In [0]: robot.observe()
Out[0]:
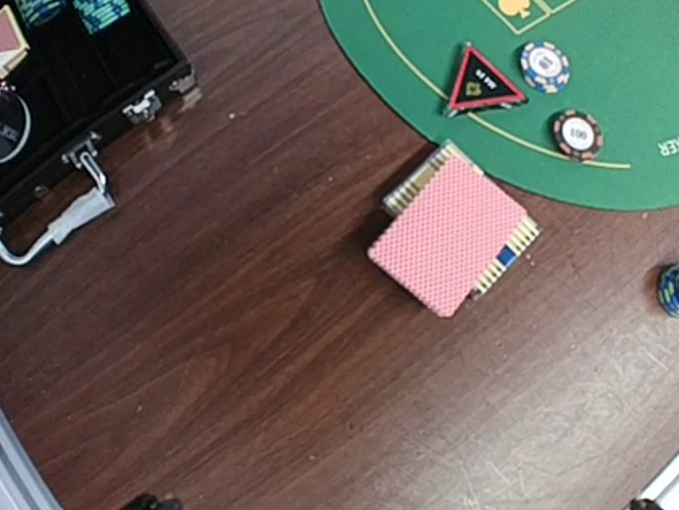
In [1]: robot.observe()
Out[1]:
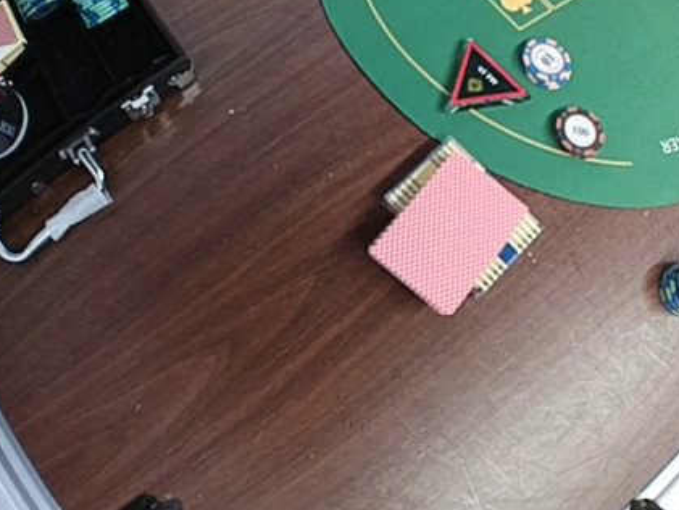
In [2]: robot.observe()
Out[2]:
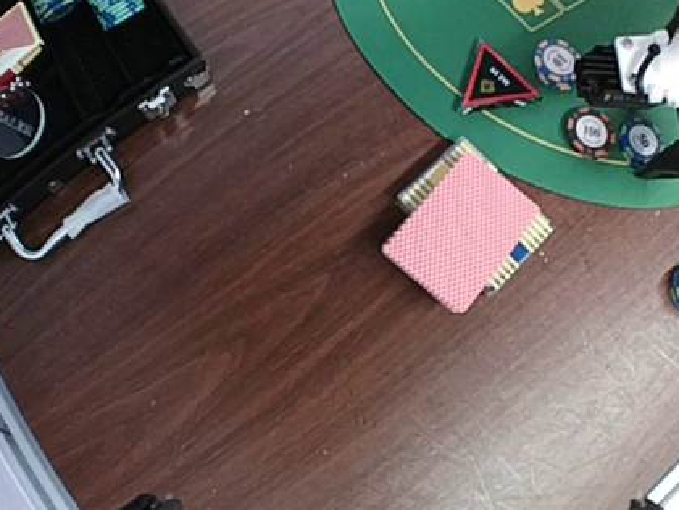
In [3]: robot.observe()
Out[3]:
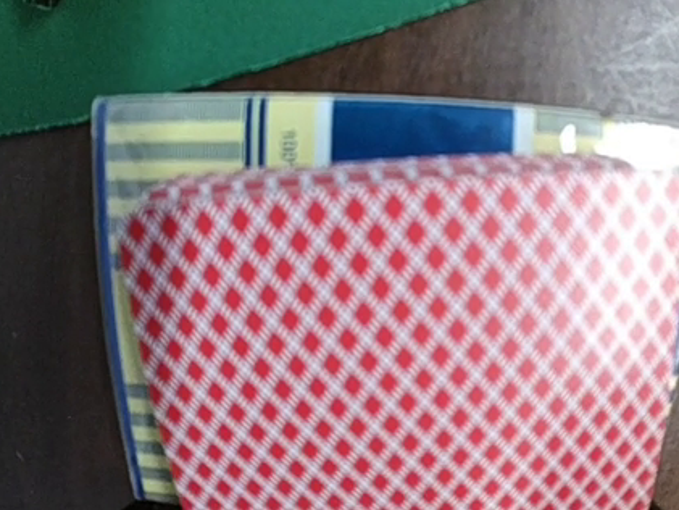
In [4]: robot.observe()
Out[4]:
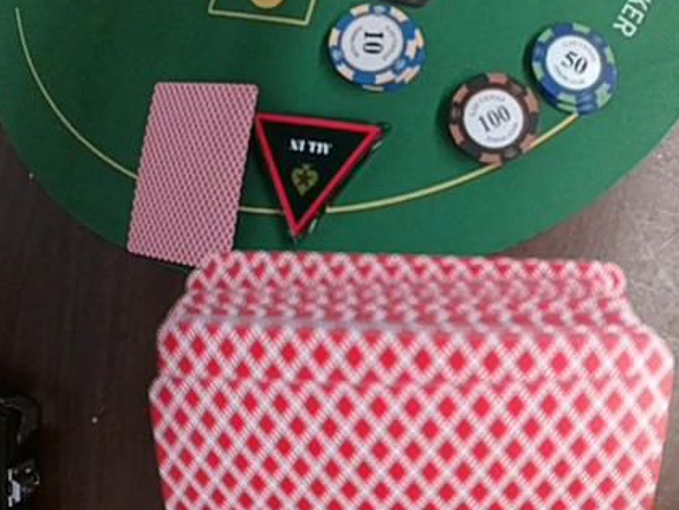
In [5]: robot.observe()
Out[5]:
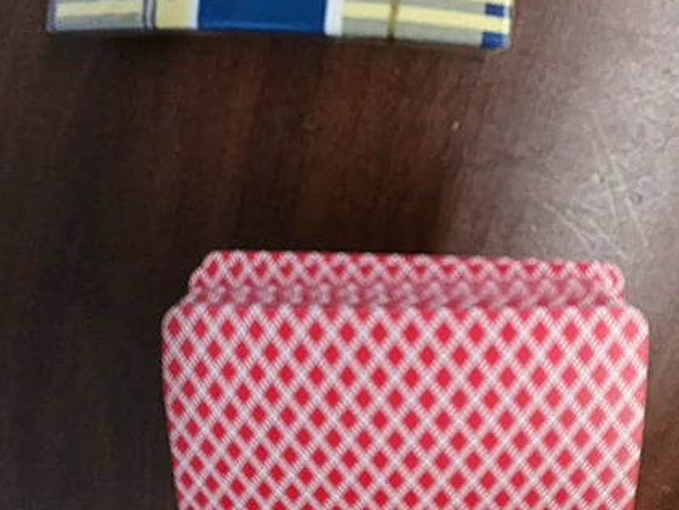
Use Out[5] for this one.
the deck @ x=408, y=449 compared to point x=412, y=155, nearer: the deck @ x=408, y=449
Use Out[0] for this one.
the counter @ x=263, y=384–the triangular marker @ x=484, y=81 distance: 0.272m
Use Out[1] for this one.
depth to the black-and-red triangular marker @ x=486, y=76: 0.382m
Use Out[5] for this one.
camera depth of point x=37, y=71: 0.117m
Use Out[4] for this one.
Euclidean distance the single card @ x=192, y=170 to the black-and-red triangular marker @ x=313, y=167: 0.062m
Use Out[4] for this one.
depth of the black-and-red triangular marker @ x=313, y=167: 0.239m
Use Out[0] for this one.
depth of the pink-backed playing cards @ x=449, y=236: 0.337m
